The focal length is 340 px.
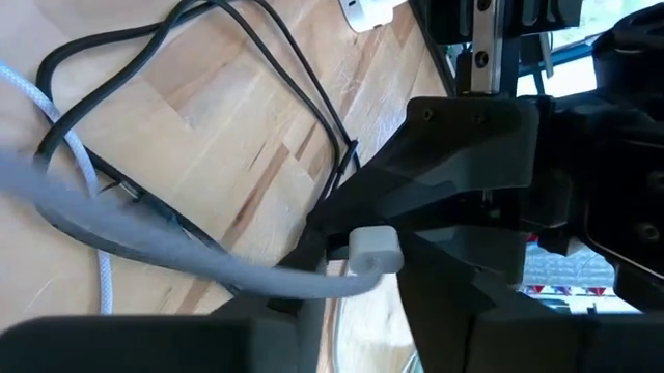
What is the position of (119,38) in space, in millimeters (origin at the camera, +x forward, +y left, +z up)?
(156, 99, 70)

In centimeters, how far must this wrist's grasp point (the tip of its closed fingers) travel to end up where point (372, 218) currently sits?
0.9

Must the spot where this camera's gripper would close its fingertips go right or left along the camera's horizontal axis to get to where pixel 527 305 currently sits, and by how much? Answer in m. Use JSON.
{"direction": "right", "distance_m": 0.025}

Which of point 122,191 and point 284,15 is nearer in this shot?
point 122,191

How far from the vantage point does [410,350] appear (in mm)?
349

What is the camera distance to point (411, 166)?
11.9 centimetres

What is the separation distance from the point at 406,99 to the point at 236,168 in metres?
0.297

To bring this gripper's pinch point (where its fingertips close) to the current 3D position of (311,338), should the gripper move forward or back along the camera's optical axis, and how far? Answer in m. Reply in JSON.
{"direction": "back", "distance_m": 0.043}

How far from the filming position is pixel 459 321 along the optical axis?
6.4 centimetres

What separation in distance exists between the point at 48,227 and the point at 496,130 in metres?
0.169

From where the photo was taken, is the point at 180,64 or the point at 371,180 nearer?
the point at 371,180

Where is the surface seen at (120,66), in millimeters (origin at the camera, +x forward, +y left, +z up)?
(158, 100, 57)

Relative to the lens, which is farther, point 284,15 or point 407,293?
point 284,15

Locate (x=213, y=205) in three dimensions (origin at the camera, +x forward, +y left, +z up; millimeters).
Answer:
(187, 66, -10)

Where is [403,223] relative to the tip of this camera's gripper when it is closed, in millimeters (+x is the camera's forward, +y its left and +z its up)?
(10, -14, 6)

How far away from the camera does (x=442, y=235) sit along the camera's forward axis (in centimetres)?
12.5

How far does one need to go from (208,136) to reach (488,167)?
14.7 centimetres

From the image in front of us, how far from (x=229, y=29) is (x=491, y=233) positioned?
19.4cm

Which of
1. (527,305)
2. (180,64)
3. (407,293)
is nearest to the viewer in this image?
(527,305)

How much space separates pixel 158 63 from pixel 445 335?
180mm

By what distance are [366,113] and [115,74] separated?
0.236 m

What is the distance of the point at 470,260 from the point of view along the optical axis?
133 mm

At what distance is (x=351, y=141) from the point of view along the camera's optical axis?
310 mm

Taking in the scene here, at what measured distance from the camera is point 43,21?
136 mm

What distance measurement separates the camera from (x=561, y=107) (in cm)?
13.5

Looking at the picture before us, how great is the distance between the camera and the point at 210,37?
0.662 feet

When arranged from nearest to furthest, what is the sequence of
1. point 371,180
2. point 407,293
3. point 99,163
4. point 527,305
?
point 527,305
point 407,293
point 371,180
point 99,163
